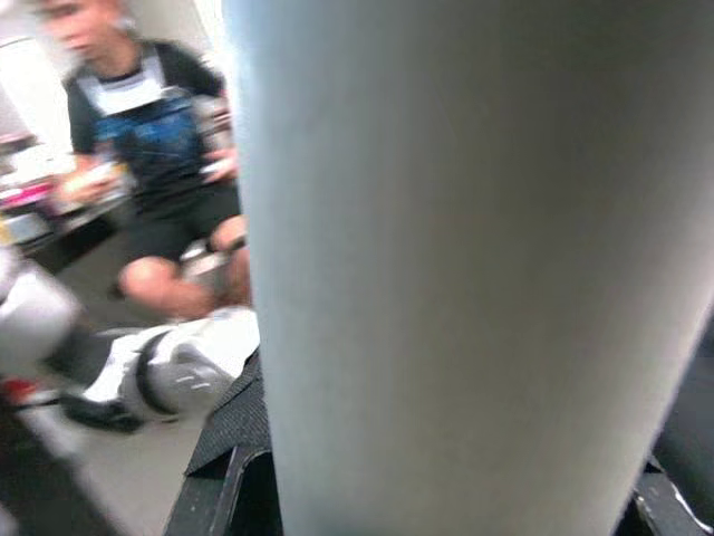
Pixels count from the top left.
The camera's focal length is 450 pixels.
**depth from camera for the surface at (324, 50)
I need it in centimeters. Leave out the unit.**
4.2

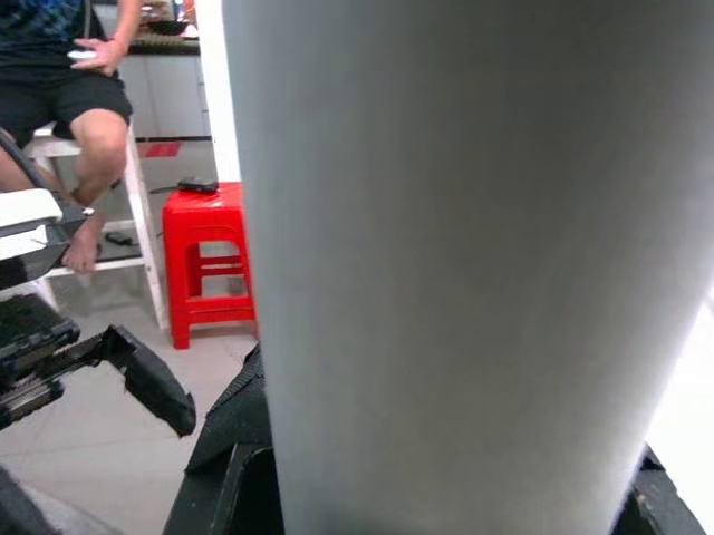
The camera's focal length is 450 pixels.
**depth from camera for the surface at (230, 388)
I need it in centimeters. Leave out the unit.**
7.7

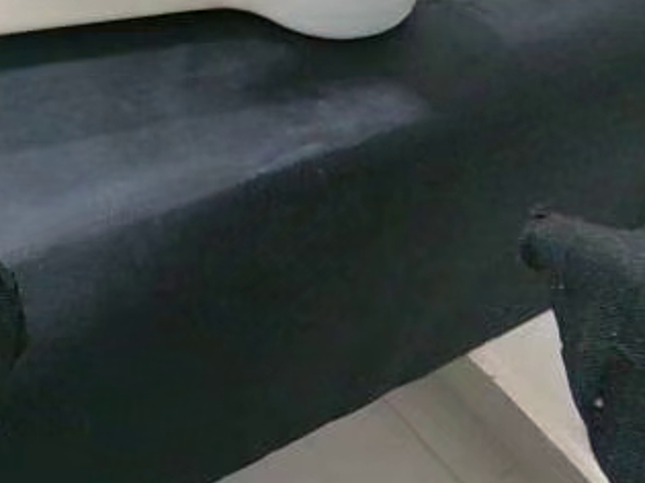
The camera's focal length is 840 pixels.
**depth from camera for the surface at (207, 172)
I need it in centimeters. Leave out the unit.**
20.3

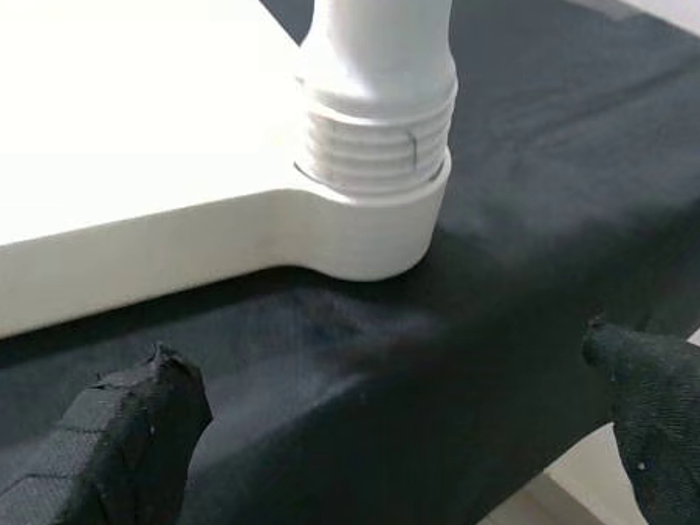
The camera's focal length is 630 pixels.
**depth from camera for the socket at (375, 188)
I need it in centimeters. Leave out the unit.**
20.3

